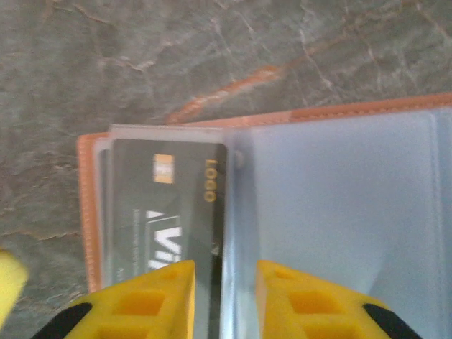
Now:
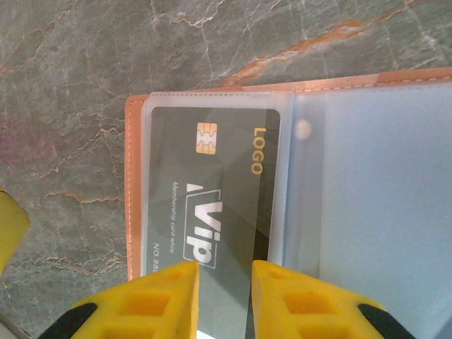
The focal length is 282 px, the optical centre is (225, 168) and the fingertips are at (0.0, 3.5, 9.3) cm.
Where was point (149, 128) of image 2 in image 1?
[109, 160]
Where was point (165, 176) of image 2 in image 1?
[127, 204]
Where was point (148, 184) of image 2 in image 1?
[111, 213]
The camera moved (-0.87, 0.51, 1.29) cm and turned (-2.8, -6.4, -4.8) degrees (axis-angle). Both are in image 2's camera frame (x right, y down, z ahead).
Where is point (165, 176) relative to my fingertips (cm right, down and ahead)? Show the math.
In image 1: (127, 204)
Lens distortion: too large to triangulate
Depth by eye ≈ 11.2 cm
Right of the camera = (x − centre x) × depth ÷ focal length = (165 − 225) × 11.2 ÷ 282 = -2.4 cm
Down from the camera = (y − centre y) × depth ÷ focal length = (176 − 168) × 11.2 ÷ 282 = 0.3 cm
From the fingertips = (right, down, depth) − fingertips = (-2.4, 0.3, 11.2) − (0.0, 3.5, 9.3) = (-2.4, -3.2, 1.9) cm
Would the fingertips close on that exact spot? no
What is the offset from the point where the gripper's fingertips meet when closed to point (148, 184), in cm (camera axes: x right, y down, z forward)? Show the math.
In image 1: (111, 213)
Lens distortion: small
Without the rotation = (111, 213) rotated by (2.8, 6.4, 4.8) degrees = (144, 190)
Shift in y = 190 − 184 = 6 px, too small to triangulate
Depth by eye ≈ 11.8 cm
Right of the camera = (x − centre x) × depth ÷ focal length = (148 − 225) × 11.8 ÷ 282 = -3.2 cm
Down from the camera = (y − centre y) × depth ÷ focal length = (184 − 168) × 11.8 ÷ 282 = 0.7 cm
From the fingertips = (right, down, depth) − fingertips = (-3.2, 0.7, 11.8) − (0.0, 3.5, 9.3) = (-3.2, -2.8, 2.5) cm
Would the fingertips close on that exact spot? no
